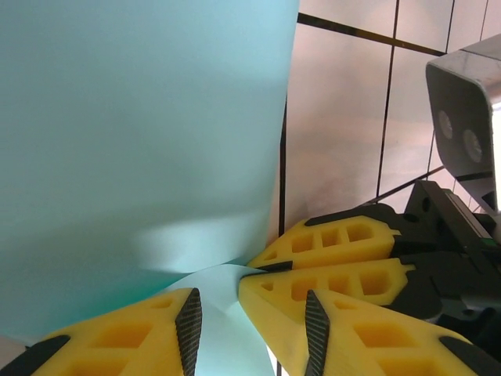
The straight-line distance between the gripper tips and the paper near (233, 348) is 0.059 m.
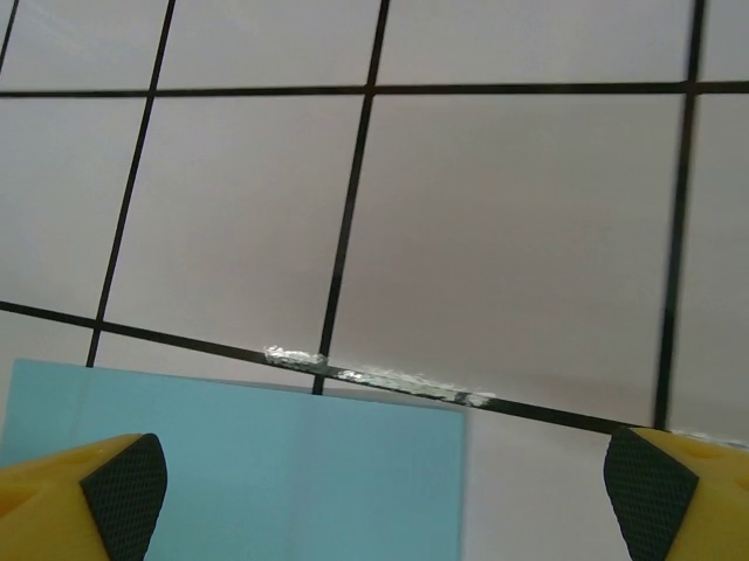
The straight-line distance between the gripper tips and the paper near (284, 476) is 0.073 m.
